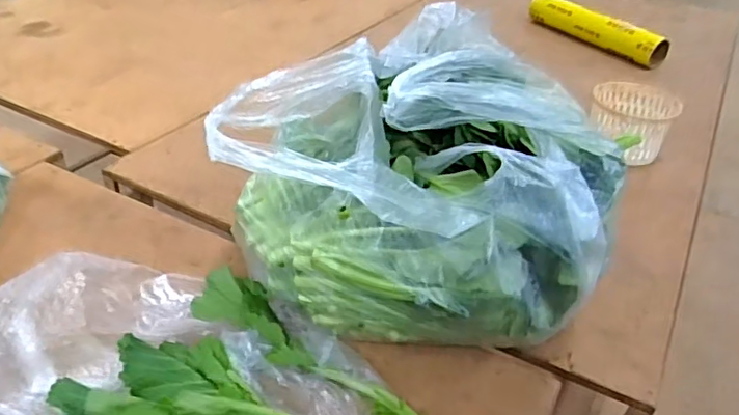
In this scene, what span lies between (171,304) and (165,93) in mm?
788

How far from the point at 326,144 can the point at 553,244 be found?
1.194 ft

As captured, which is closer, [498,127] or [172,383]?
[172,383]

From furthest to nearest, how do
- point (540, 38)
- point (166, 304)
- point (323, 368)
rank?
point (540, 38) → point (166, 304) → point (323, 368)

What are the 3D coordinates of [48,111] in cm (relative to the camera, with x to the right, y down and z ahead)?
(-70.3, -20.9, 131.6)

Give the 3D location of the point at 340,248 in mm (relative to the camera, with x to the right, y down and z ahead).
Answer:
(-35, 50, 725)

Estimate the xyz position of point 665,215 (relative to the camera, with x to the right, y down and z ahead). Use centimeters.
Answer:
(56.5, 1.5, 114.6)

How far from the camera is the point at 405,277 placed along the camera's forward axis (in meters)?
0.69

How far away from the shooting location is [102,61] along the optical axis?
1603 millimetres

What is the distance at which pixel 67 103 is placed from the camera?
1367 mm

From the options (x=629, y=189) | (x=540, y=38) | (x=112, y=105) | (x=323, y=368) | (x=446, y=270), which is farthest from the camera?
(x=540, y=38)

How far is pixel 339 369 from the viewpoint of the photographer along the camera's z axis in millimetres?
737

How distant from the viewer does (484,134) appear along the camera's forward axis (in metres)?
0.78

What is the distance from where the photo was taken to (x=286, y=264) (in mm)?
739

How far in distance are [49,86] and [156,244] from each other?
0.71 meters

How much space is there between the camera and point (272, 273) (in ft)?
2.53

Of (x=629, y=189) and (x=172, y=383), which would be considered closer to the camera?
(x=172, y=383)

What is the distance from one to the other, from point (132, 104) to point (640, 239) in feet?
3.72

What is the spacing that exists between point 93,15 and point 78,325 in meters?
1.42

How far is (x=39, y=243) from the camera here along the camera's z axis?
1001 millimetres

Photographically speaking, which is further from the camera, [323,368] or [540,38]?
[540,38]

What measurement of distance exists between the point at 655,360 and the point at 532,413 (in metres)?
0.21

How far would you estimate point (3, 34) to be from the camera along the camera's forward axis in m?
1.69
